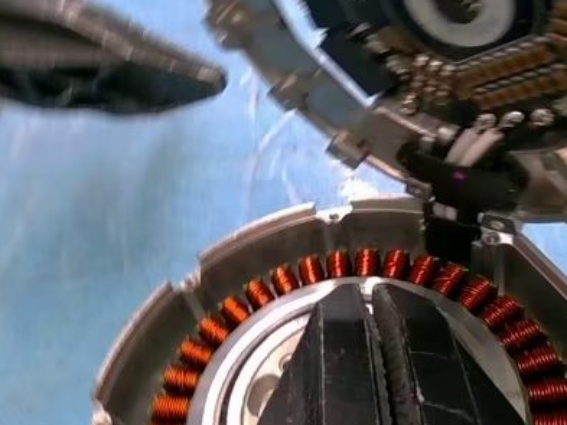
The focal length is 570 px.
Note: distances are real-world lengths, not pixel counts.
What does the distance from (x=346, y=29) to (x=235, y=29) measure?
0.02m

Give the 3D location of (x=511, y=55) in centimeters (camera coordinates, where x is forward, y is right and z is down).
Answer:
(7.9, 3.2, -2.2)

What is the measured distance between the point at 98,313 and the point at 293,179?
0.246 feet

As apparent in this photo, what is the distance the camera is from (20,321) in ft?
0.58

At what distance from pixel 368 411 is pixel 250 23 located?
6.1 centimetres

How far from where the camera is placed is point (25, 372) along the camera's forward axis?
6.41 inches

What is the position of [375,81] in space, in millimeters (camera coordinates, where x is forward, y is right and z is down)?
(97, 16, -22)

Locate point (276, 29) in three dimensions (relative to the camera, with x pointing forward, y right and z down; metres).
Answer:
(0.093, -0.001, -0.029)

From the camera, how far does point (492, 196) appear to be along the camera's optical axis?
100mm

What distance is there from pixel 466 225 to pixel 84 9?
85mm

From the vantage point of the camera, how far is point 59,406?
152mm

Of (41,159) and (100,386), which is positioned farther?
(41,159)

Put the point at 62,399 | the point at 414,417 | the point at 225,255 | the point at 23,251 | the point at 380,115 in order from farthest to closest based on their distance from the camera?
the point at 23,251 > the point at 62,399 > the point at 225,255 > the point at 380,115 > the point at 414,417

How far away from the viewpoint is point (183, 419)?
10.4cm

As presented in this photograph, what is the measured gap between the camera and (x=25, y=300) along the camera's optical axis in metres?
0.18

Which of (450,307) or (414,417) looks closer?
(414,417)

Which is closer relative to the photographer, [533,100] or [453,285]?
[533,100]

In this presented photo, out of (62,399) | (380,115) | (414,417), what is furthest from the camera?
(62,399)

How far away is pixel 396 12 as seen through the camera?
0.278 ft

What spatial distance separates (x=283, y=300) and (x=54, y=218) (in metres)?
0.13

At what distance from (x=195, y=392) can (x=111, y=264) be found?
91mm

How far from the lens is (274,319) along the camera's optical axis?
10.8 centimetres

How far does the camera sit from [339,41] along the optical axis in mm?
93
